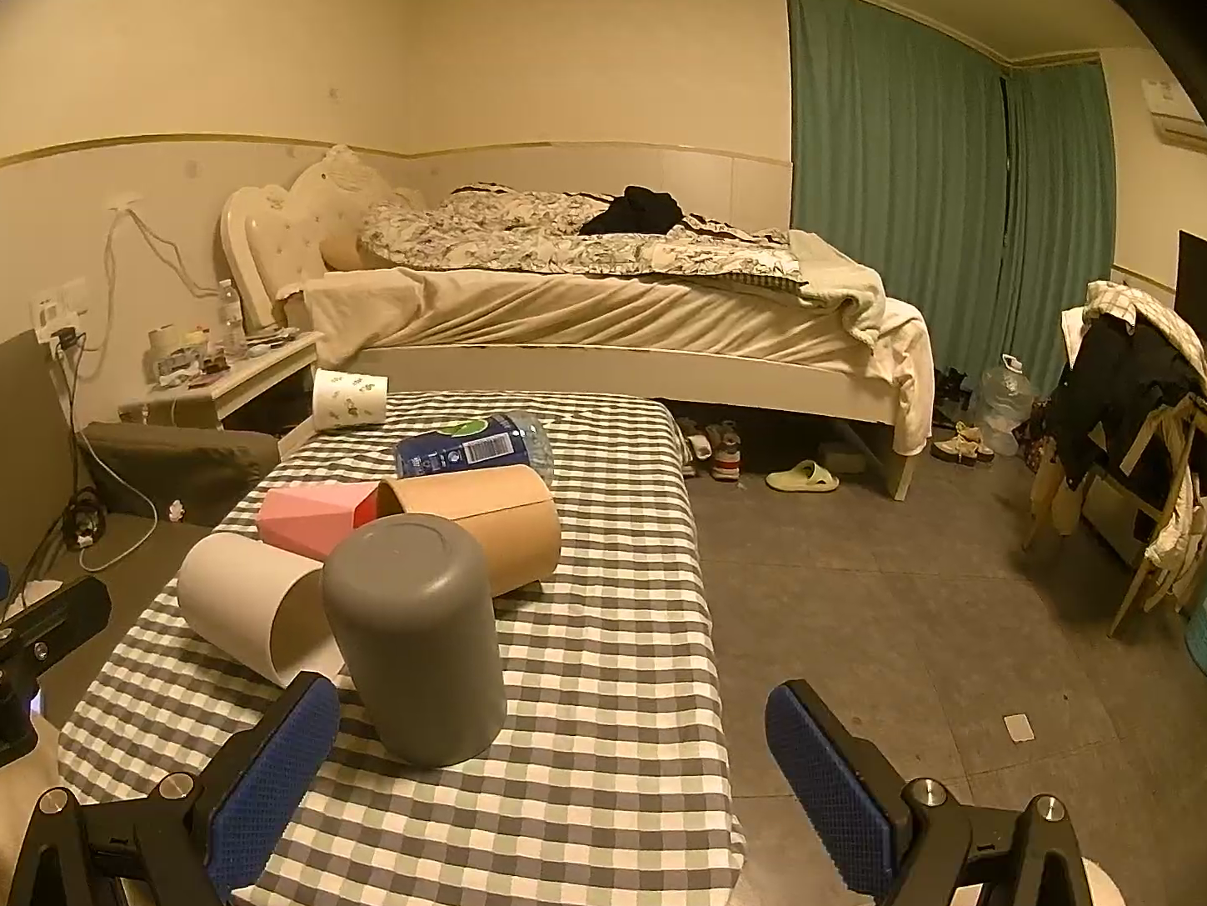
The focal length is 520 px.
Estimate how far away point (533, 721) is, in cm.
24.0
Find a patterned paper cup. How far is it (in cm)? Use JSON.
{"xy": [349, 400], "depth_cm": 49.8}
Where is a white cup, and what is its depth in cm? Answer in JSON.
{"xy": [251, 604], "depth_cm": 21.7}
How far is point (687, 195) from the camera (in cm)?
219.5
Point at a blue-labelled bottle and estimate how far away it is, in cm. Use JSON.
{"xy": [472, 450], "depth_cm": 35.4}
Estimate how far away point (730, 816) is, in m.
0.196
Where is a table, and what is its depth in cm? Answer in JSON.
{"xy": [572, 813], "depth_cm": 19.8}
